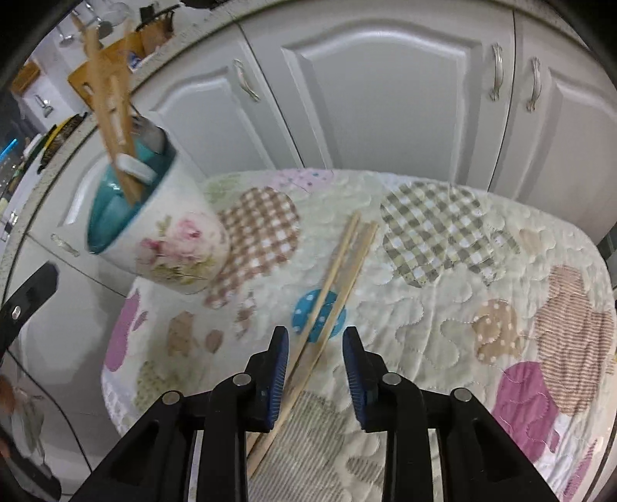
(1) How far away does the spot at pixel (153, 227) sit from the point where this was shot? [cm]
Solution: approx. 14.1 cm
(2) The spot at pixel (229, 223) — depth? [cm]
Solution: approx. 25.4 cm
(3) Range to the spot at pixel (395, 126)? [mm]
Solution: approx. 360 mm
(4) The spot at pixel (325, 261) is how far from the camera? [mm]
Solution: approx. 195 mm
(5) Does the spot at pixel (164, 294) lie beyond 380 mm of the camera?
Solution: no
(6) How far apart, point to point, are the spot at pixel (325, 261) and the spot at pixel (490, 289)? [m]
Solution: approx. 0.136 m
